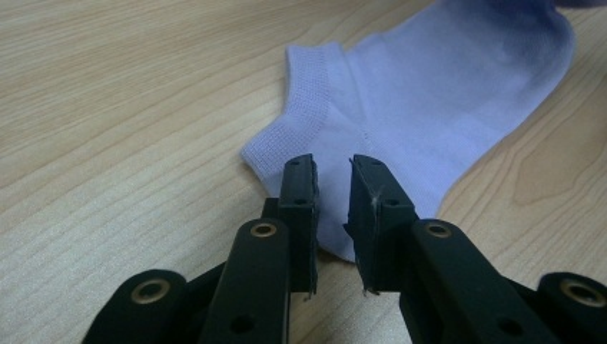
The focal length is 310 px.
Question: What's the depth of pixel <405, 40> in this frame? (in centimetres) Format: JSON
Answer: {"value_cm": 16.5}

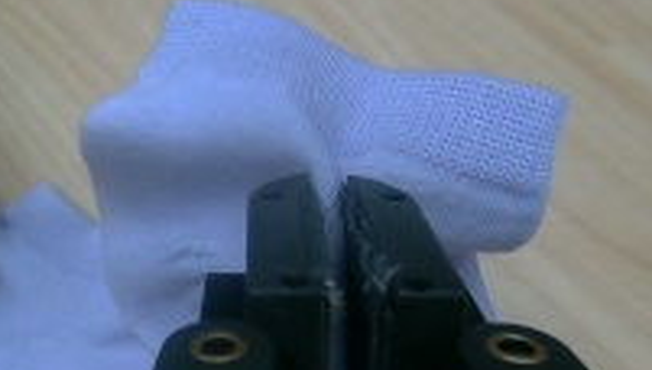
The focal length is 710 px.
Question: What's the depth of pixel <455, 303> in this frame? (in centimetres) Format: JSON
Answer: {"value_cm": 7.6}

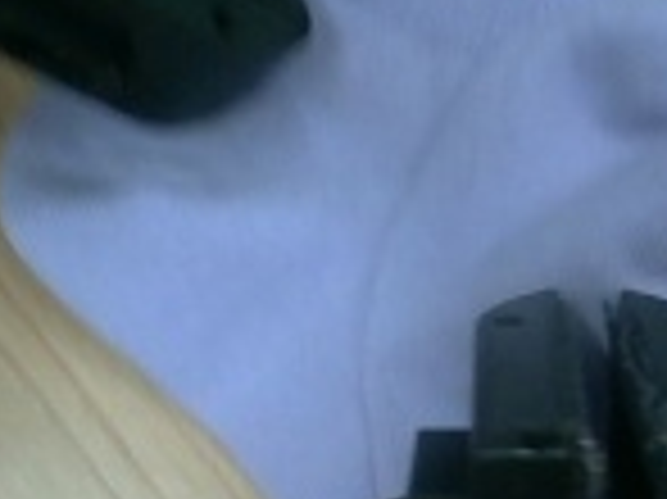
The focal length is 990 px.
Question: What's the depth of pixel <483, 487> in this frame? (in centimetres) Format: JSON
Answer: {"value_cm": 7.3}

